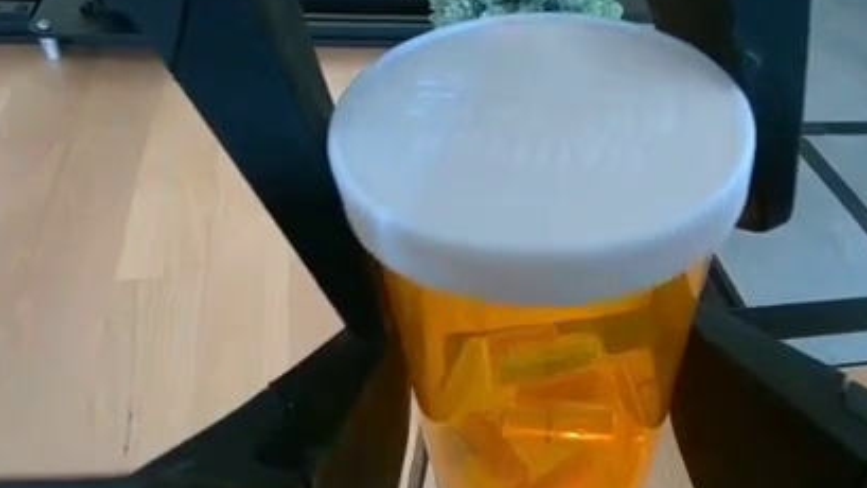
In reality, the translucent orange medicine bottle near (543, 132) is 4.4 cm wide.
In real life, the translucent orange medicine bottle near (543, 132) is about 7.0 cm long.
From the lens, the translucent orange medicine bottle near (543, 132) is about 8.2 cm away.
